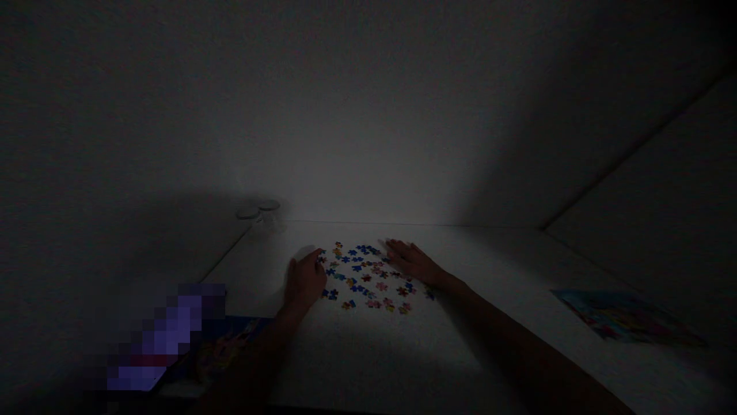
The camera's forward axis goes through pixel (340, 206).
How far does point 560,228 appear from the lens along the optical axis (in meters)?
0.50

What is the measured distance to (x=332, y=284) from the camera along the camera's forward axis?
0.38 metres

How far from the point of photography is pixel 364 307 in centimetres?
33.6

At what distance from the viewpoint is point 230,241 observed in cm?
45.9

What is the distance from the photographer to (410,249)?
444 mm

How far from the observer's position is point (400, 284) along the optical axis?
1.251 feet

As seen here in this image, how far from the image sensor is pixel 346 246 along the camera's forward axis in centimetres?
48.7

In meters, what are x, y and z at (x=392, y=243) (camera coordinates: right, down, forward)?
(0.139, 0.131, 0.479)

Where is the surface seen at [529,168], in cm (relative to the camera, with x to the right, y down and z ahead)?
(50.8, -13.5, 48.3)

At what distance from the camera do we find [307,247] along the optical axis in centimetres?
48.5

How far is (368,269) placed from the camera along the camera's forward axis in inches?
16.41

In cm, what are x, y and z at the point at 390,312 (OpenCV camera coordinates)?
(9.1, 25.6, 32.8)
